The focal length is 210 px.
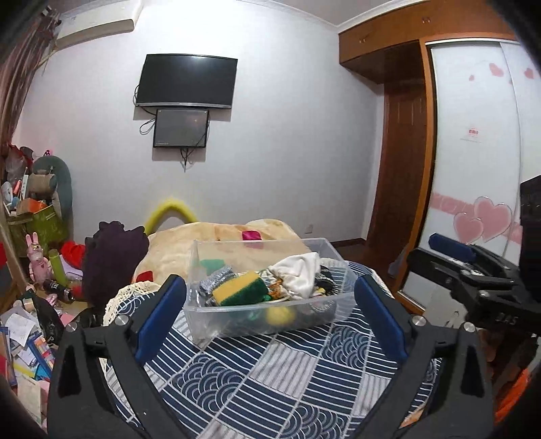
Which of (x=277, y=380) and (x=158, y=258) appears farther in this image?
(x=158, y=258)

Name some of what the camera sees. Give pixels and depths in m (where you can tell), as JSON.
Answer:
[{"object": "clear bin", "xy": [333, 306]}, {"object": "navy-and-white patterned cloth", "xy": [270, 374], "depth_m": 0.213}, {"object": "white cloth", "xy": [299, 272], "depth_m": 0.304}, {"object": "yellow-and-green sponge", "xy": [240, 292], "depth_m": 0.243}]

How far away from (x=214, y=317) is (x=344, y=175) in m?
2.075

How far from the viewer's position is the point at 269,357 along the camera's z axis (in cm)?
23.5

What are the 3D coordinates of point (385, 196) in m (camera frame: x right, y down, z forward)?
(1.276, -0.242, 2.063)

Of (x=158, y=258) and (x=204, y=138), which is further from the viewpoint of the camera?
(x=204, y=138)

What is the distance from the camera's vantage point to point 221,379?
7.76 inches

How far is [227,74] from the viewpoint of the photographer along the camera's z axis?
126.4cm

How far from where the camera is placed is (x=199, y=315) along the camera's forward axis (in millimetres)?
219

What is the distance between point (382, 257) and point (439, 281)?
232.3cm

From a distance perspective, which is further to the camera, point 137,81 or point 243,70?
point 243,70

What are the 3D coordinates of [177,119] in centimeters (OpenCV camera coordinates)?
(-65.7, -69.2, 123.4)

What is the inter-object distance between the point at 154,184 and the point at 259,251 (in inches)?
52.58

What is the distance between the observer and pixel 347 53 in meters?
1.497

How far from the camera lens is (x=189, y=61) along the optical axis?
3.657 ft

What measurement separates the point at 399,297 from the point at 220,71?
84.85 inches

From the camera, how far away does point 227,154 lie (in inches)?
60.26

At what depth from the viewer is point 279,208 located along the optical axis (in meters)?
1.856
